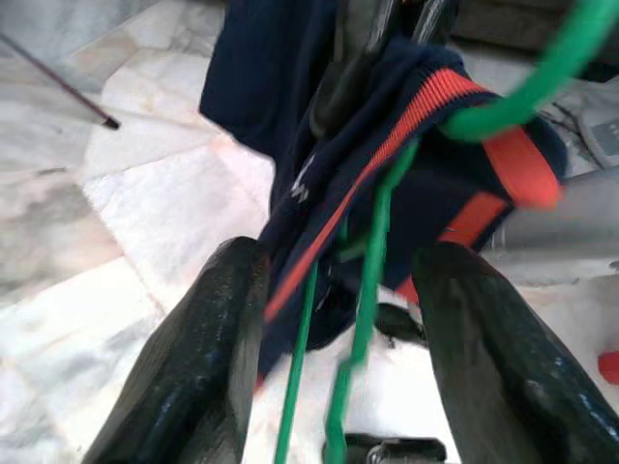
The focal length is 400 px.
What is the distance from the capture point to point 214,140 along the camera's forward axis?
102.3 cm

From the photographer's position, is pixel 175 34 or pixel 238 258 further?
pixel 175 34

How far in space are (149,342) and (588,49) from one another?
9.2cm

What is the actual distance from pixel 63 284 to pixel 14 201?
0.253m

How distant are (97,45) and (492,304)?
1348mm

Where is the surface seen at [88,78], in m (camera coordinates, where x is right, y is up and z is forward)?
(-0.623, 0.418, 1.065)

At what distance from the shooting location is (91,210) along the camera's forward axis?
92.3 centimetres

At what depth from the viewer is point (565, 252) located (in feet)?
0.880

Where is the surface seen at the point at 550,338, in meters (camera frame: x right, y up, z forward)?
(0.037, -0.017, 0.062)

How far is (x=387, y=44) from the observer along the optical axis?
0.129 m

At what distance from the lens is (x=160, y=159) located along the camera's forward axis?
0.988 metres

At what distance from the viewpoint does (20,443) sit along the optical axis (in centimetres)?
73.2

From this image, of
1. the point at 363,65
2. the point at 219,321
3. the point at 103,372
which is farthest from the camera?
the point at 103,372

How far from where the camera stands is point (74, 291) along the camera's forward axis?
33.36 inches

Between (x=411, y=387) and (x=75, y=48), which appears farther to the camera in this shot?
(x=75, y=48)

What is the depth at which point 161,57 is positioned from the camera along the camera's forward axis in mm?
1114

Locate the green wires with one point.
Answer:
(363, 291)

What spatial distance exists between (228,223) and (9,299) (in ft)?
1.610
